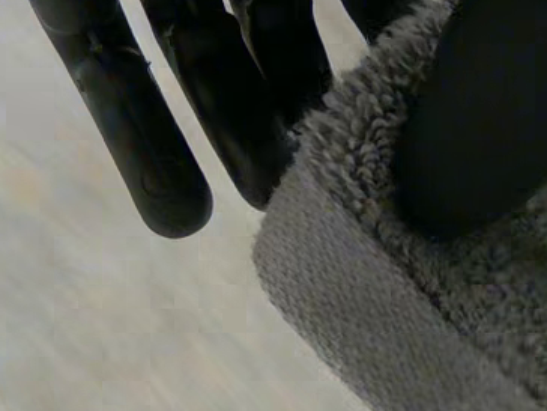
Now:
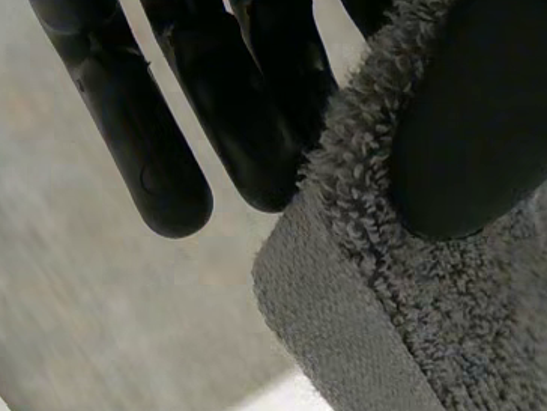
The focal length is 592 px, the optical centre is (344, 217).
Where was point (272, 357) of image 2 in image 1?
out of view
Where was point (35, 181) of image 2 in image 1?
out of view
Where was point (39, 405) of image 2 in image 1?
out of view
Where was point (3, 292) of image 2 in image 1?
out of view
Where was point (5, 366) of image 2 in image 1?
out of view
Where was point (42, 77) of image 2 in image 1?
out of view
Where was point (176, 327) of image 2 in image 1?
out of view
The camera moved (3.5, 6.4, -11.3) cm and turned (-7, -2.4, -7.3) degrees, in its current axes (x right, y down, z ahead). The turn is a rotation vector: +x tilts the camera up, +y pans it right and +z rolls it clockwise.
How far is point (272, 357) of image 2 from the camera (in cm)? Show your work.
Same point in image 1: out of view, so can't triangulate
Depth by eye ≈ 69.5 cm
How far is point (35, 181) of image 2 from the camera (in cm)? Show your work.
Same point in image 1: out of view, so can't triangulate
Depth by eye ≈ 61.9 cm
